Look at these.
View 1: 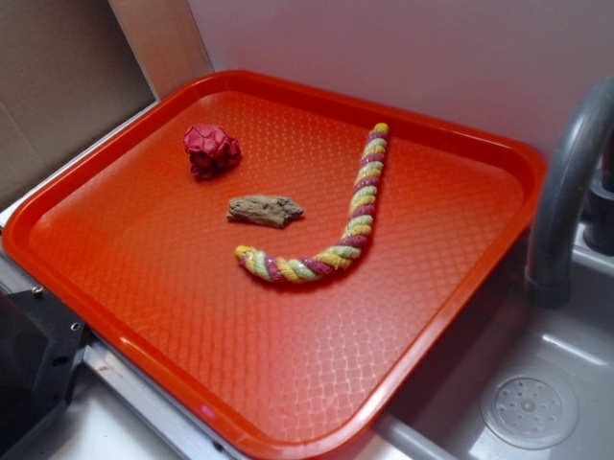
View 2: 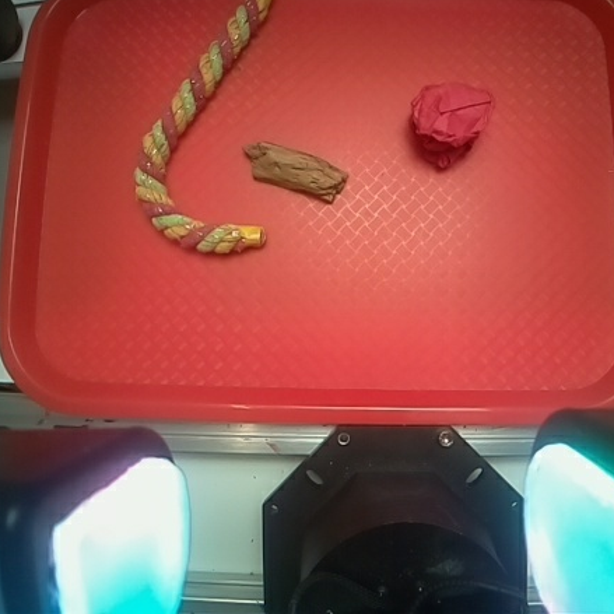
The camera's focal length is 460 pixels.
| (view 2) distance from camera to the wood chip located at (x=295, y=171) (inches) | 11.0 |
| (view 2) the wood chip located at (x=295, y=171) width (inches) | 0.9 |
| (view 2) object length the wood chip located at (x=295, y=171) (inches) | 2.6 |
